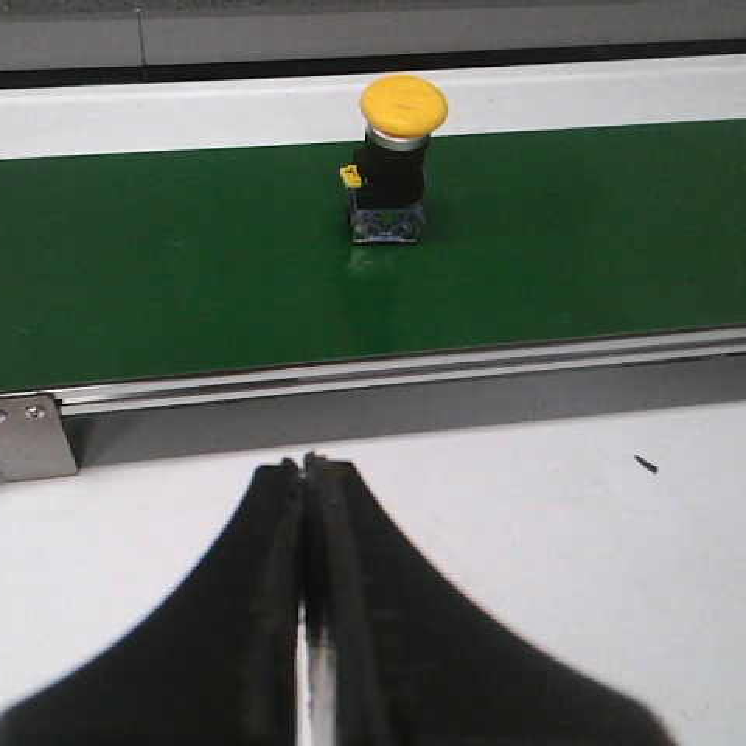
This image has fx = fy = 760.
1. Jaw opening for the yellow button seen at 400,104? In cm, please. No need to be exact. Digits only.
4
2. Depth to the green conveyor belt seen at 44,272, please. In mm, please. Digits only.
360
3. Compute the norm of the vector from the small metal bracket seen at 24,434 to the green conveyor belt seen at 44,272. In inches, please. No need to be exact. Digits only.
3
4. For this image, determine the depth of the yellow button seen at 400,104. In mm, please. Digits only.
332
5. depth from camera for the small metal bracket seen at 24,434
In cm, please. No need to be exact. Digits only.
34
